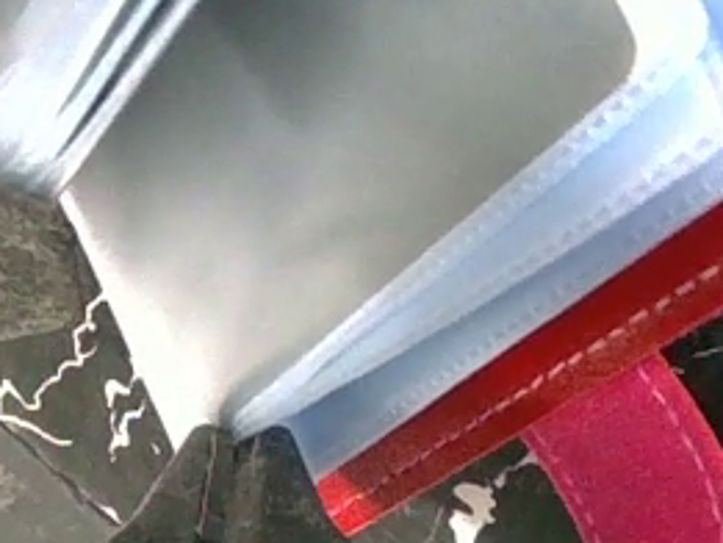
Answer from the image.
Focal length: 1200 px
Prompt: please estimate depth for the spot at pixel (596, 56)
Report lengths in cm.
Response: 10.5 cm

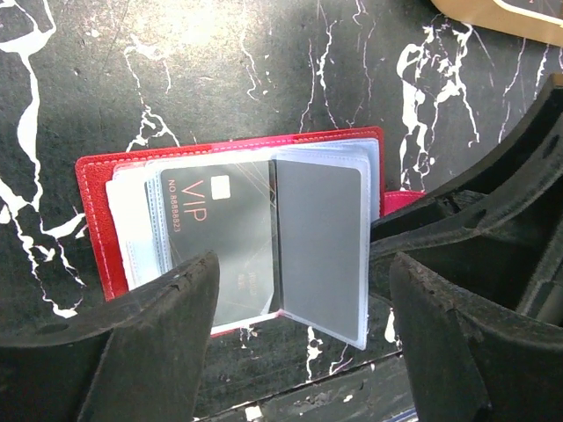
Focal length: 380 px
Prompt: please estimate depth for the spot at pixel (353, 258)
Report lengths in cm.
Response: 17.2 cm

